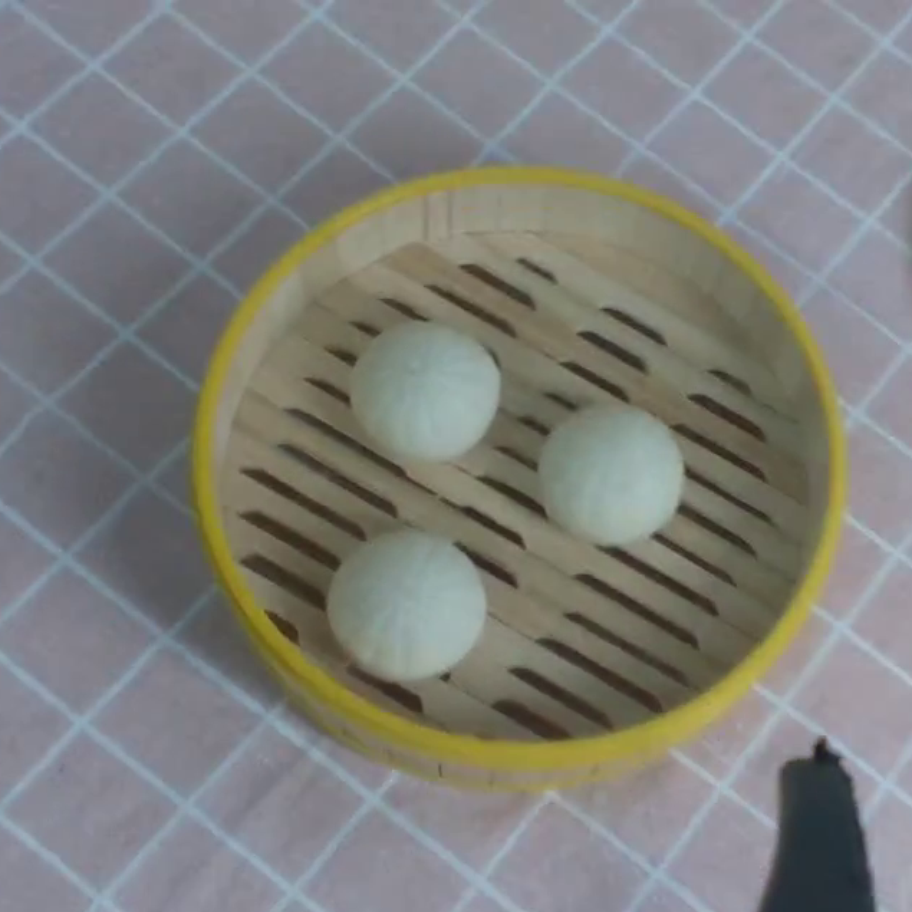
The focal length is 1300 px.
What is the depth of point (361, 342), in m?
0.48
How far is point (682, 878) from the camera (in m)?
0.46
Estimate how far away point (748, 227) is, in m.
0.54
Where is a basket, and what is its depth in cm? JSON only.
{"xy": [621, 306], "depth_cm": 49.5}
